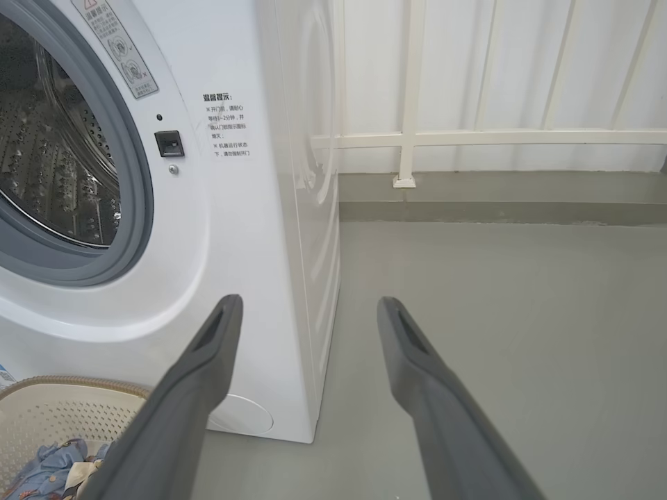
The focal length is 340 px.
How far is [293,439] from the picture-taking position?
48.3 cm

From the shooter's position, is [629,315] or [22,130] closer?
[22,130]

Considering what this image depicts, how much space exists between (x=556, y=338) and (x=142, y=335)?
0.705 meters

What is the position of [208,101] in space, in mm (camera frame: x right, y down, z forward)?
(-90, -108, 236)

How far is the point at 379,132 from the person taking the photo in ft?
3.330

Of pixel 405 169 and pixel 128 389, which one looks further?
pixel 405 169

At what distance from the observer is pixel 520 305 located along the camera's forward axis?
739 millimetres

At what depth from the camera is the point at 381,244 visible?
962 millimetres

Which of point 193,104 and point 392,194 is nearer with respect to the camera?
point 193,104

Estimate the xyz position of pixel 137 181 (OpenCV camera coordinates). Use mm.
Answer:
(-181, -64, 296)

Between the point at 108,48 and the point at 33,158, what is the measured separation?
13.34 inches

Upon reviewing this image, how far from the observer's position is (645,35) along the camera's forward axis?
827 mm

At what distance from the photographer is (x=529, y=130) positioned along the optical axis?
978 mm

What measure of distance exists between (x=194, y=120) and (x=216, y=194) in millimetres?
61

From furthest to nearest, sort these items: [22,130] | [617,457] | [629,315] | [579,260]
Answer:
[579,260] > [629,315] > [617,457] > [22,130]

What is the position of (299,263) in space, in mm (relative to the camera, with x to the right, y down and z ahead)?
(-35, 14, 352)

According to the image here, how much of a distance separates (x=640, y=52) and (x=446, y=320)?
823mm

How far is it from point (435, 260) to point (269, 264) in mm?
651

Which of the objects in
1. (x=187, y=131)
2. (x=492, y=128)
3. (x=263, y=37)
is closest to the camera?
(x=263, y=37)

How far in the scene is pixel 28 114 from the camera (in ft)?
1.406

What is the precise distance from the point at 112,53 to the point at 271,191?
16.2 cm

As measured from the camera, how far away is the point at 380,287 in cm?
80.1

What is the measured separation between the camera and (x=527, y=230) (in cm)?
97.4
